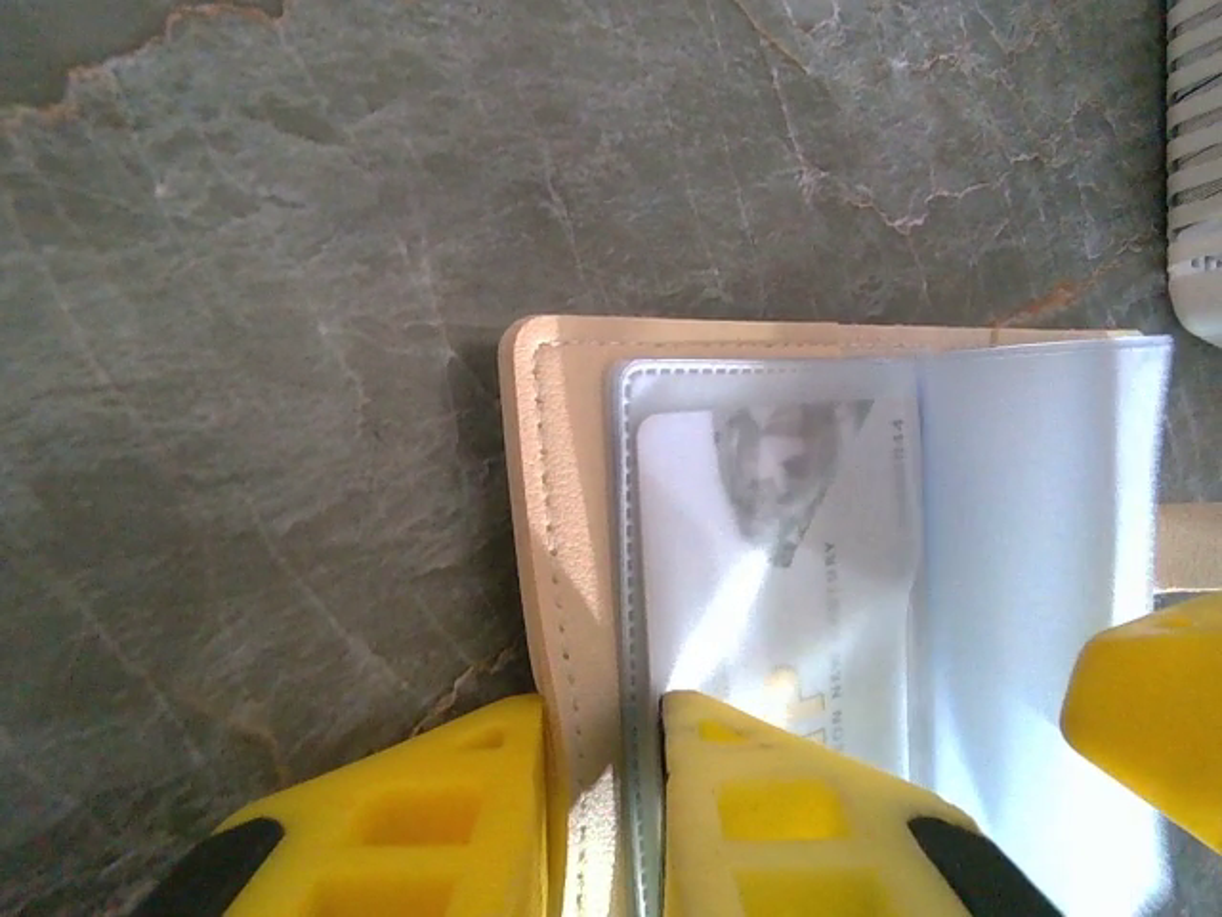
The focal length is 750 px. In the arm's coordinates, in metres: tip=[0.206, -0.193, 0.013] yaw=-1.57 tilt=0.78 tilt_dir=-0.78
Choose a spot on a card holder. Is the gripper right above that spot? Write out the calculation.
Card holder: at (564, 574)
Going straight down, the gripper lands at: (611, 738)
Offset right in the picture ≈ -0.010 m
Offset up in the picture ≈ 0.021 m
Picture right, in the arm's axes = (cos(yaw), sin(yaw)) = (cos(-1.57), sin(-1.57)) = (0.001, -1.000)
Picture up, in the arm's axes = (-sin(yaw), cos(yaw)) = (1.000, 0.001)
Move = offset right × picture right + offset up × picture up = -0.010 × (0.001, -1.000) + 0.021 × (1.000, 0.001) = (0.021, 0.010) m
Goal = tip + move = (0.206, -0.193) + (0.021, 0.010) = (0.227, -0.183) m
Length of the move = √(0.021² + 0.010²) = 0.023 m
Lined up (within 0.02 m)? 0.023 ≥ 0.02, so no
